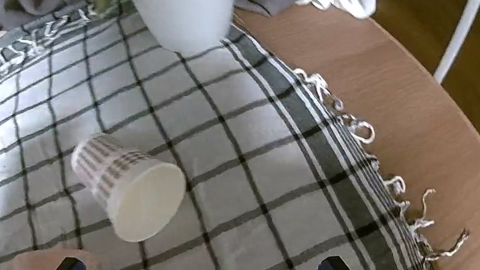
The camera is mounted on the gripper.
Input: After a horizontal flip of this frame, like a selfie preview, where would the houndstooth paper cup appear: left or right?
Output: right
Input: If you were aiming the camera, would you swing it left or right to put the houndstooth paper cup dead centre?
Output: left
